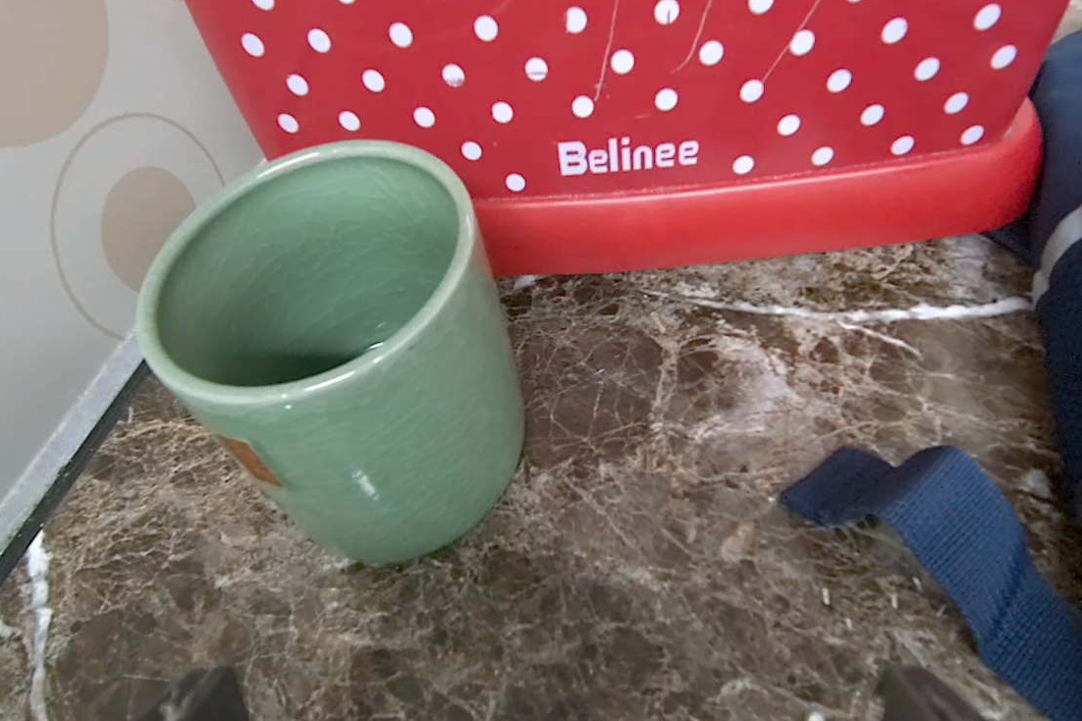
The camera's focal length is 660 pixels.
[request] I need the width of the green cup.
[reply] 0.07 metres.
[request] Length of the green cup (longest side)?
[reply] 0.11 metres.
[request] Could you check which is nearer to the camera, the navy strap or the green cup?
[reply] The navy strap.
